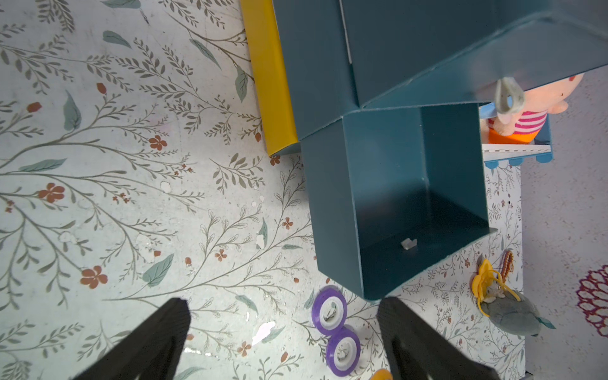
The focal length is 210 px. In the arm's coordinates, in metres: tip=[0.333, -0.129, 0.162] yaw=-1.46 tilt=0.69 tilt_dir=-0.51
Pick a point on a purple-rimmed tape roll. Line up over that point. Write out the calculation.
Purple-rimmed tape roll: pixel (330, 301)
Going straight down, the gripper lands at: (228, 247)
Offset right in the image ~ 0.135 m
Offset up in the image ~ -0.079 m
Image right, in the arm's axes = (cos(yaw), sin(yaw)) = (cos(-1.46), sin(-1.46)) = (0.111, -0.994)
Image up, in the arm's axes = (-sin(yaw), cos(yaw)) = (0.994, 0.111)
Move = offset right * image right + offset up * image up = 0.135 * (0.111, -0.994) + (-0.079) * (0.994, 0.111) = (-0.064, -0.143) m
New position = tip + move = (0.333, -0.129) + (-0.064, -0.143) = (0.269, -0.272) m
Distance to move = sqrt((-0.064)**2 + (-0.143)**2) = 0.157 m
Already lined up (within 0.02 m)? 0.157 >= 0.02, so no
